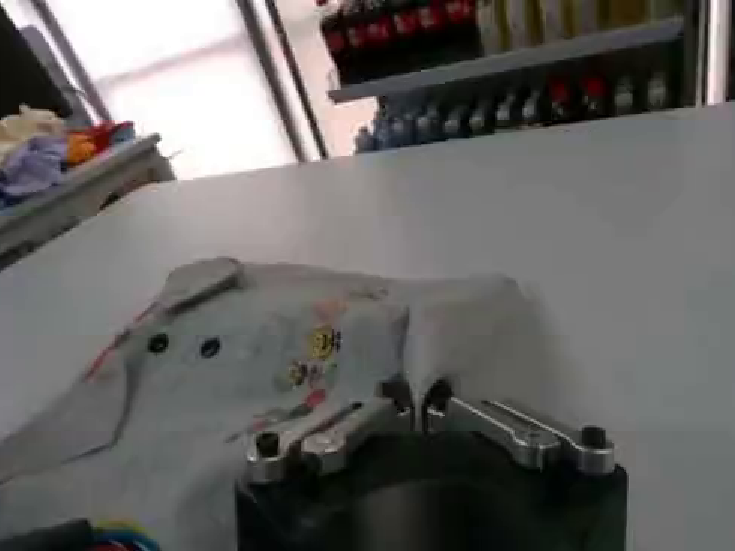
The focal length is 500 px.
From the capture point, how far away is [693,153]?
1.218 feet

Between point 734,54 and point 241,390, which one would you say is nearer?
point 241,390

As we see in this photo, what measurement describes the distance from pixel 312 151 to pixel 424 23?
4.002 ft

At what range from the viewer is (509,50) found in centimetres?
117.8

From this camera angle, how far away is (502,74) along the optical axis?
1.387 metres

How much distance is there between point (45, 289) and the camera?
0.577 m

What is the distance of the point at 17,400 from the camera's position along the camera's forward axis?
1.266 feet

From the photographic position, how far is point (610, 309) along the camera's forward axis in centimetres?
26.1

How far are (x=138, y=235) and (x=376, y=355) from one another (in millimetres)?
476

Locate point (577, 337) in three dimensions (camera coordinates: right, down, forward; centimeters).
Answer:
(11.0, 3.2, 25.1)

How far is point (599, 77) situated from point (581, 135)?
2.791 feet

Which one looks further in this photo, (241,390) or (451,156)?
(451,156)

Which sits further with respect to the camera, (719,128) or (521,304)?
(719,128)

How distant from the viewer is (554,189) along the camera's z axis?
1.289ft

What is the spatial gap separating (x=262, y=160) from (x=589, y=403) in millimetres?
2538

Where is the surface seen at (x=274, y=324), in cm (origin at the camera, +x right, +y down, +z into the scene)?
(-5.7, 3.1, 31.4)

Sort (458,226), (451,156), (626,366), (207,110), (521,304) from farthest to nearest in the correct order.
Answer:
1. (207,110)
2. (451,156)
3. (458,226)
4. (521,304)
5. (626,366)

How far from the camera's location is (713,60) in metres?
0.926

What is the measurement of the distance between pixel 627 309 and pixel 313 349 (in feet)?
0.578

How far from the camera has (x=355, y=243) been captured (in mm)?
424

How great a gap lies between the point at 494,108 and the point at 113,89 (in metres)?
2.275

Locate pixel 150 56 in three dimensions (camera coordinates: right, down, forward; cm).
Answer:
(-105.9, -107.2, 251.2)

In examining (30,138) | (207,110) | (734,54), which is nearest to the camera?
(734,54)
